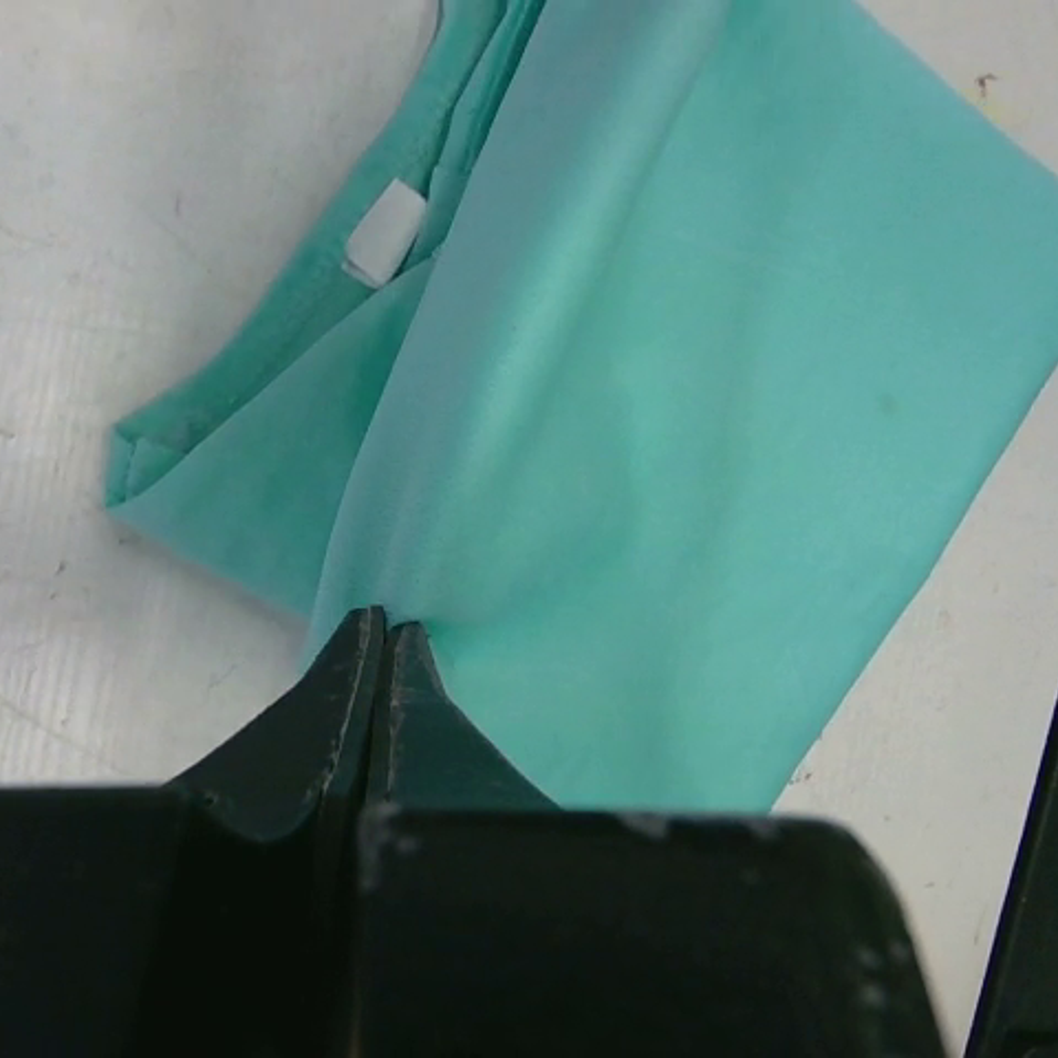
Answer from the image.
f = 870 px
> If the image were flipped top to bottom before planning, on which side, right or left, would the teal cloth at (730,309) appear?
right
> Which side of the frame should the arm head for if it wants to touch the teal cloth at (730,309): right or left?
right
